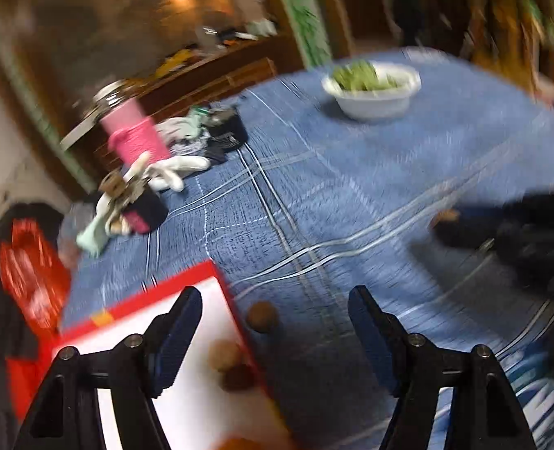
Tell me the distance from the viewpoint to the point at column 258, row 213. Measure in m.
0.256 m

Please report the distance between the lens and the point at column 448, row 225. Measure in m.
0.121 m

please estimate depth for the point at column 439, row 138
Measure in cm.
25.4 cm

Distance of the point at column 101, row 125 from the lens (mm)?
901 mm

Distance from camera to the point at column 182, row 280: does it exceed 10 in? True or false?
false

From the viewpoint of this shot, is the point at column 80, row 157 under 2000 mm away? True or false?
true

